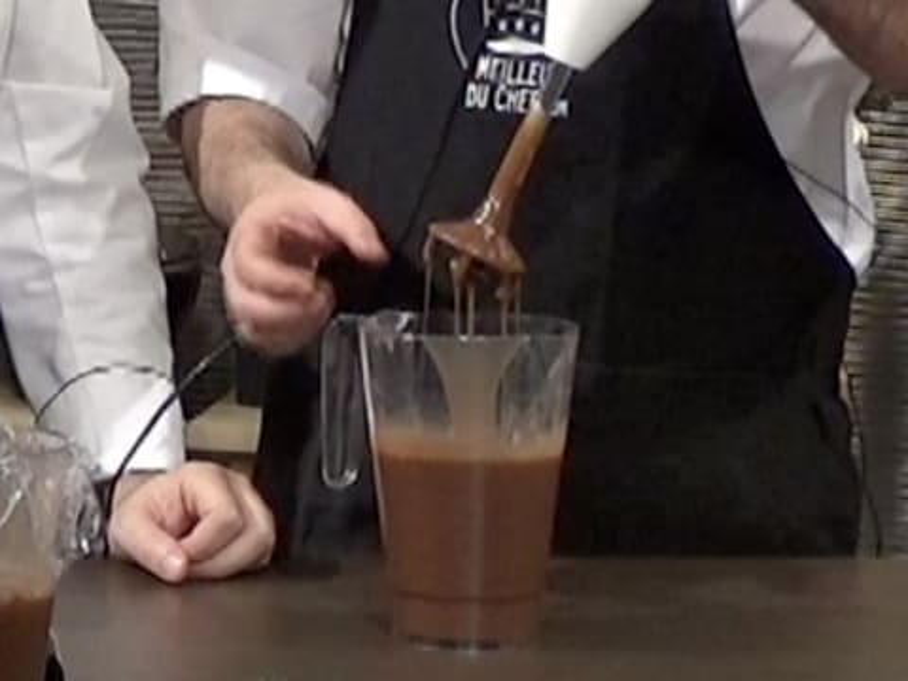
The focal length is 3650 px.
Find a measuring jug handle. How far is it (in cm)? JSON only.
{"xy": [341, 400], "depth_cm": 206.5}
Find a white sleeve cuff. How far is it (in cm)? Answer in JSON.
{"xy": [235, 80], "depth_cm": 241.2}
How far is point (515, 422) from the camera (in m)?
1.92
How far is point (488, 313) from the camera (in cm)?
197.2
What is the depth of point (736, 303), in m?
2.36
